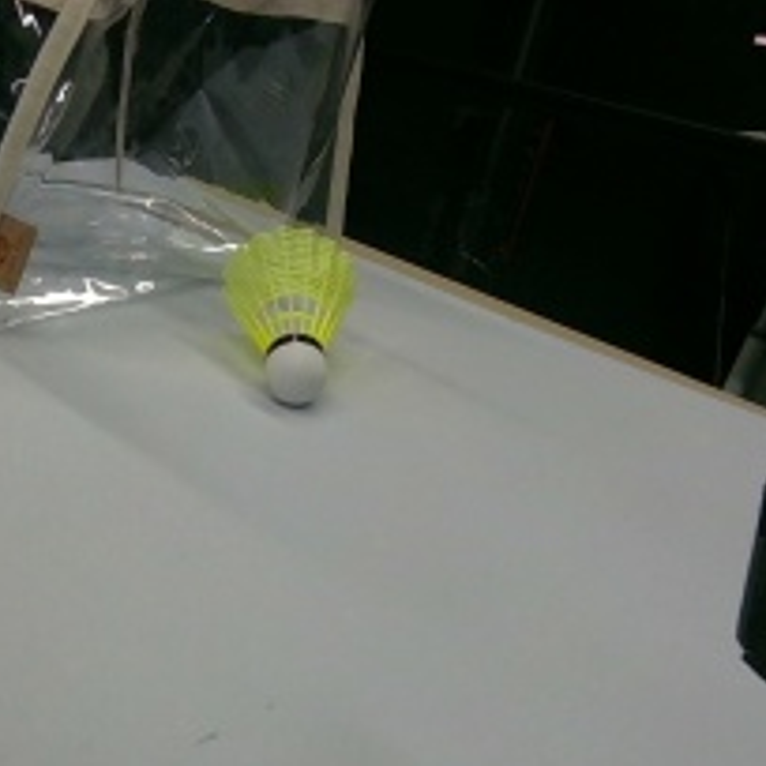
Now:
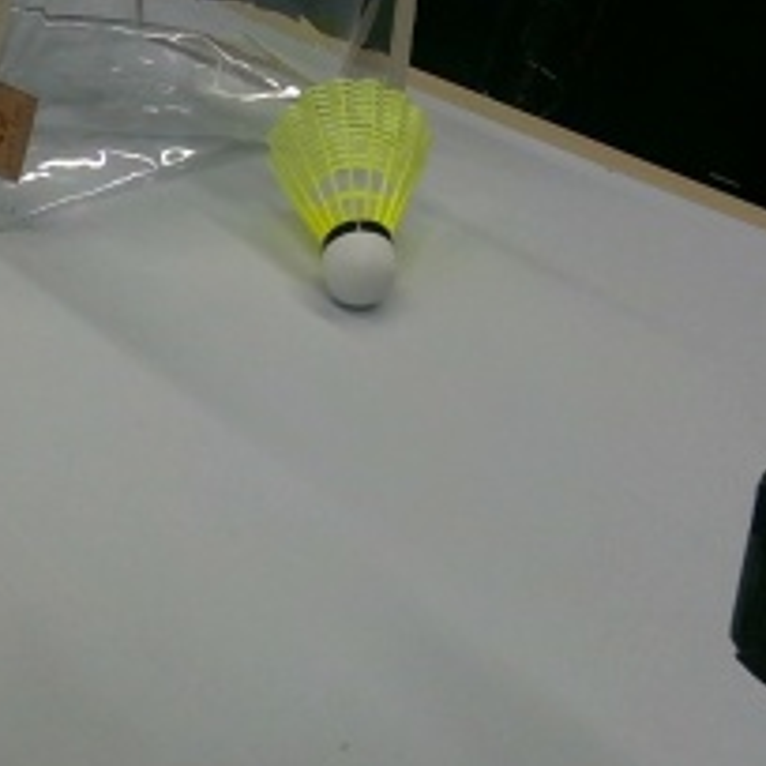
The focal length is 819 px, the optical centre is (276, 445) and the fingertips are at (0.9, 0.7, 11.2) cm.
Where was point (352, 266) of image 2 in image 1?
[289, 368]
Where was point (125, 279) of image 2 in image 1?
[99, 374]
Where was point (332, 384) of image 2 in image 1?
[271, 459]
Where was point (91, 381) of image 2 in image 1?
[68, 445]
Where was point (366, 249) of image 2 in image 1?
[301, 356]
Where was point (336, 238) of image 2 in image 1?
[276, 348]
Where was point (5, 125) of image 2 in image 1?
[8, 249]
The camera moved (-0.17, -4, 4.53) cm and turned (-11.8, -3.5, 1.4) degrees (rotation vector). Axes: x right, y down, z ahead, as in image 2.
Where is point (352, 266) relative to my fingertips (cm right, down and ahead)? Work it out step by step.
Match in image 1: (289, 368)
Lens distortion: small
Without the rotation = (289, 368) rotated by (11.8, 3.5, -1.4) degrees = (337, 190)
Shift in y = 190 − 266 = -76 px
Pixels from centre = 190 − 445 = -255 px
Depth = (focal length × move down − pixels from centre × move ahead) / shift = (819 × (-4) − (-255) × 4.53) / (-76) = (-3276 − (-1155.15)) / (-76) = -2120.85 / (-76) = 27.9 cm
Right of the camera = (x − centre x) × depth / focal length = (352 − 276) × 27.9 / 819 = 2.6 cm
Down from the camera = (y − centre y) × depth / focal length = (266 − 445) × 27.9 / 819 = -6.1 cm
Offset = (right, down, depth) − fingertips = (2.6, -6.1, 27.9) − (0.9, 0.7, 11.2) = (1.7, -6.8, 16.7) cm
Between the fingers? no
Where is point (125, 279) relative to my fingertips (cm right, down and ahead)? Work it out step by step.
Match in image 1: (99, 374)
Lens distortion: small
Without the rotation = (99, 374) rotated by (11.8, 3.5, -1.4) degrees = (141, 204)
Shift in y = 204 − 279 = -75 px
Pixels from centre = 204 − 445 = -241 px
Depth = (focal length × move down − pixels from centre × move ahead) / shift = (819 × (-4) − (-241) × 4.53) / (-75) = (-3276 − (-1091.73)) / (-75) = -2184.27 / (-75) = 29.1 cm
Right of the camera = (x − centre x) × depth / focal length = (125 − 276) × 29.1 / 819 = -5.4 cm
Down from the camera = (y − centre y) × depth / focal length = (279 − 445) × 29.1 / 819 = -5.9 cm
Offset = (right, down, depth) − fingertips = (-5.4, -5.9, 29.1) − (0.9, 0.7, 11.2) = (-6.3, -6.6, 17.9) cm
Between the fingers? no
